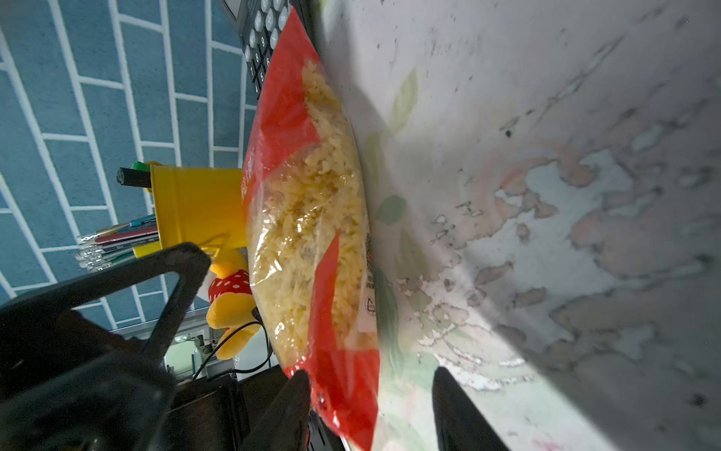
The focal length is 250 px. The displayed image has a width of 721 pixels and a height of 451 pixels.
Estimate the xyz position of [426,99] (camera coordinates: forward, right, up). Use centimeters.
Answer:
(12.3, 2.9, 6.2)

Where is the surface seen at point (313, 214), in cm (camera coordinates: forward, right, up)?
(14.4, -3.0, 1.1)

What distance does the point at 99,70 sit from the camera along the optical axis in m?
0.270

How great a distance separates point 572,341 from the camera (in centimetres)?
8.7

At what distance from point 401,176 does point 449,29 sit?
0.063 meters

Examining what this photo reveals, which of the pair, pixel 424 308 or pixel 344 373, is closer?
pixel 344 373

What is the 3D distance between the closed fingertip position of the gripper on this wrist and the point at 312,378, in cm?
2.5

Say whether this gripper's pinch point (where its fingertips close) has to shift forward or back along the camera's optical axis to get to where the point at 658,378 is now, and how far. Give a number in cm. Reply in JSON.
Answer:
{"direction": "back", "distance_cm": 2.3}

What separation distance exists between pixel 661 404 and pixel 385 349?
0.407 ft

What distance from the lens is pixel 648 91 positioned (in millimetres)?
68

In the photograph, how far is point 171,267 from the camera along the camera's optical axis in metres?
0.128

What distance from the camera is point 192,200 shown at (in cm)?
25.4

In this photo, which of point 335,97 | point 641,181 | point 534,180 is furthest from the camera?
point 335,97

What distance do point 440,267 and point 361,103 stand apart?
108mm

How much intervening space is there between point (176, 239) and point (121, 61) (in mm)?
198

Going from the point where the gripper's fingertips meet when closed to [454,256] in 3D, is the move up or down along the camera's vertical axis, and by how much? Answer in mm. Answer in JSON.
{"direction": "up", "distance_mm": 41}

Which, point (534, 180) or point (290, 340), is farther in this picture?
point (290, 340)

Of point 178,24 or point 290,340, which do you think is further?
point 178,24

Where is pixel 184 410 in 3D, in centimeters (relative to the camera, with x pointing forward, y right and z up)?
(20.8, -15.0, -13.4)

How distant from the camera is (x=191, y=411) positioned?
0.690 feet

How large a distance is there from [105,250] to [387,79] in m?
0.315

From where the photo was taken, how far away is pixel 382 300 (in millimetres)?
166

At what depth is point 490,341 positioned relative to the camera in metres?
0.110

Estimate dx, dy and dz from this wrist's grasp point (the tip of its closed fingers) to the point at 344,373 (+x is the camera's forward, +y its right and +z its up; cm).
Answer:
(1.1, -0.8, -0.3)

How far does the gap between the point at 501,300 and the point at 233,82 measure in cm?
39.6

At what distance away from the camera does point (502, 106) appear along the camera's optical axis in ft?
0.318

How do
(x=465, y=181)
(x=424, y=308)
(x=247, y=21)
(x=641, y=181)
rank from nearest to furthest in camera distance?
(x=641, y=181)
(x=465, y=181)
(x=424, y=308)
(x=247, y=21)
